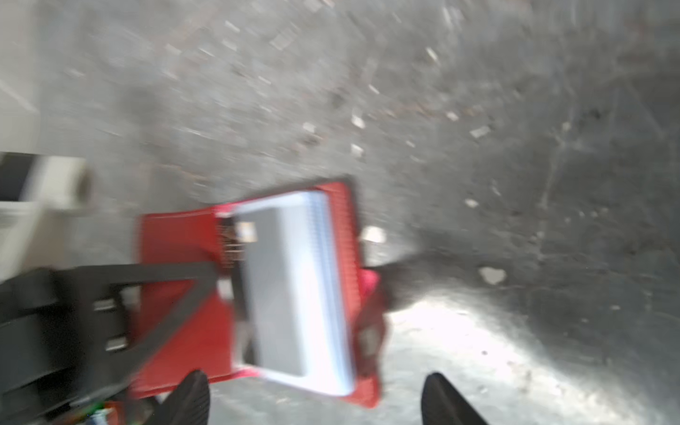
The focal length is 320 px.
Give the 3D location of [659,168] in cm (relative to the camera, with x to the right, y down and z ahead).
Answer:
(9.6, -1.3, 10.4)

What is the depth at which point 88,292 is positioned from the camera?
0.162m

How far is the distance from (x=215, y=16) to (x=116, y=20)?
131mm

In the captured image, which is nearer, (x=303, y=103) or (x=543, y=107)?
(x=543, y=107)

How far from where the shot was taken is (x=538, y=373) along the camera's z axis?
0.126 meters

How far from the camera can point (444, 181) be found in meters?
0.135

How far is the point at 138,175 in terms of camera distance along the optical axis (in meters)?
0.260

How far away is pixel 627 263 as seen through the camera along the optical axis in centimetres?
11.0

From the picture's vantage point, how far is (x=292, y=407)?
194 mm

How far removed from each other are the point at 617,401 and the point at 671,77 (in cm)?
9.7

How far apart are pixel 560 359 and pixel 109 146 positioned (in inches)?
13.85

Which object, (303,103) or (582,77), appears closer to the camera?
(582,77)

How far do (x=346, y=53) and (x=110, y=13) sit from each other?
9.59 inches

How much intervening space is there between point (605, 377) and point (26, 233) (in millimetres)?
269

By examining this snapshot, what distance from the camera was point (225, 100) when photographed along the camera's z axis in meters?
0.197

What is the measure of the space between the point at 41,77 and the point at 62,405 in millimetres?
391

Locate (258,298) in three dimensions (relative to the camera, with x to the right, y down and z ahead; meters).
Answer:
(-0.048, 0.047, 0.184)

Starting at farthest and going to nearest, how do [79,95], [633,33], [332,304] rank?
[79,95]
[332,304]
[633,33]

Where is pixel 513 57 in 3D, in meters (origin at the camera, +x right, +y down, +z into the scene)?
(0.062, -0.052, 0.119)

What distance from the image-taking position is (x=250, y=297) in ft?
0.618

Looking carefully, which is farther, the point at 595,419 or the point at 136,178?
the point at 136,178

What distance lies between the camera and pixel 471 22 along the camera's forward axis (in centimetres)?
12.4

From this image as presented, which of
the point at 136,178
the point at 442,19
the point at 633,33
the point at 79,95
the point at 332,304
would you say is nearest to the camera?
the point at 633,33
